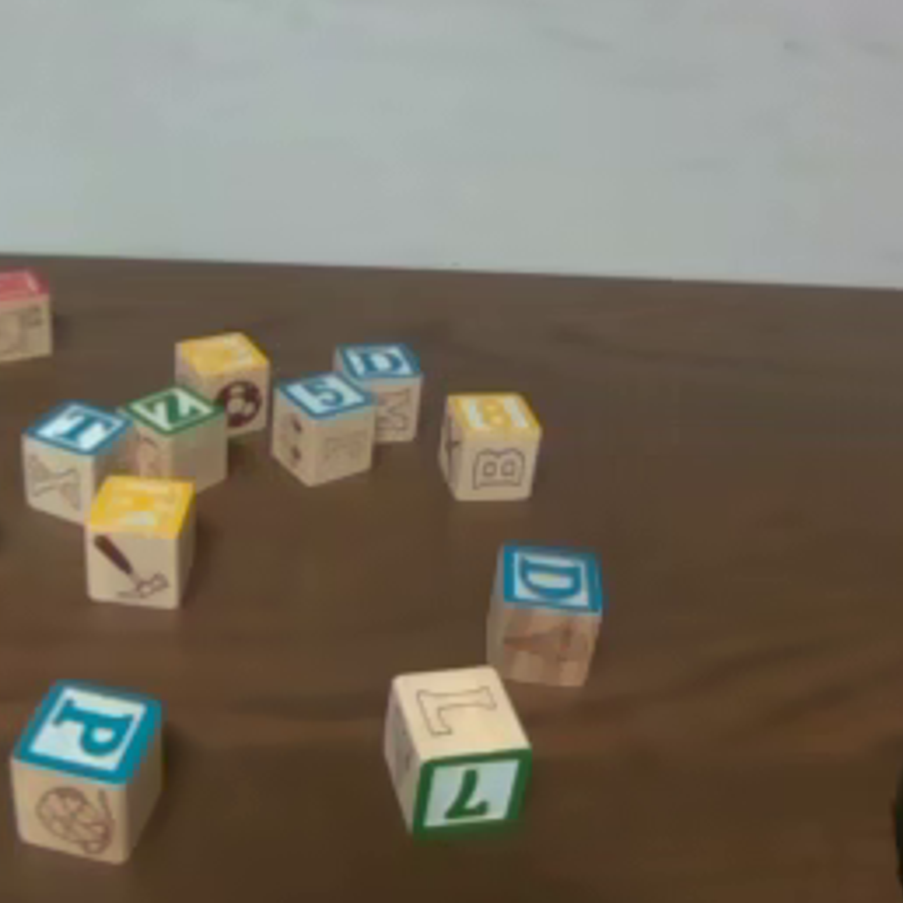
How far from the camera would you say the yellow-faced cube @ (145, 509) is? Roughly is fine. Write numbers in words.
three hundred sixty-three millimetres

What distance separates the green-lettered cube @ (456, 750) from the camera? Roughly is fine. Write numbers in words.
two hundred eighty-five millimetres

Can you estimate how wide the yellow-faced cube @ (145, 509) actually is? Roughly is fine. Write numbers in words.
thirty-two millimetres

